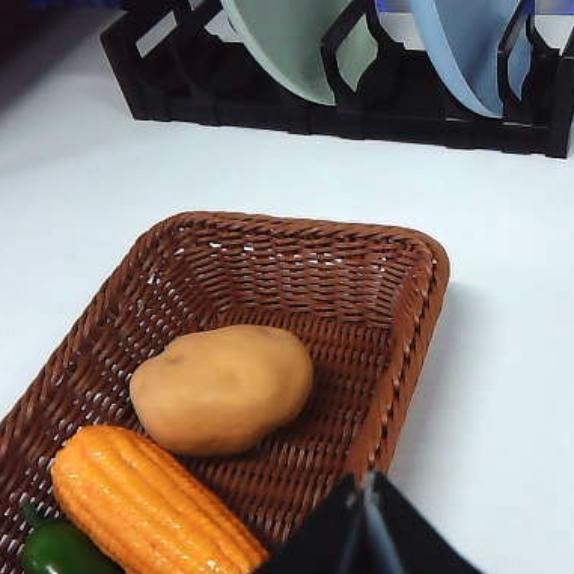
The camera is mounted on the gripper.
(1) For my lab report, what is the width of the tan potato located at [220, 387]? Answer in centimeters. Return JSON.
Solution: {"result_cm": 6.3}
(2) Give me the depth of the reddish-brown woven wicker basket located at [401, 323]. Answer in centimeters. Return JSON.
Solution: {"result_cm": 36.9}
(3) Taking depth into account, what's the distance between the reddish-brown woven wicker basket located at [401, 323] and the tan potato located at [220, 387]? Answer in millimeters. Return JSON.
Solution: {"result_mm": 104}
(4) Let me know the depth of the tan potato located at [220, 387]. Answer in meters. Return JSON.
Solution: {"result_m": 0.328}
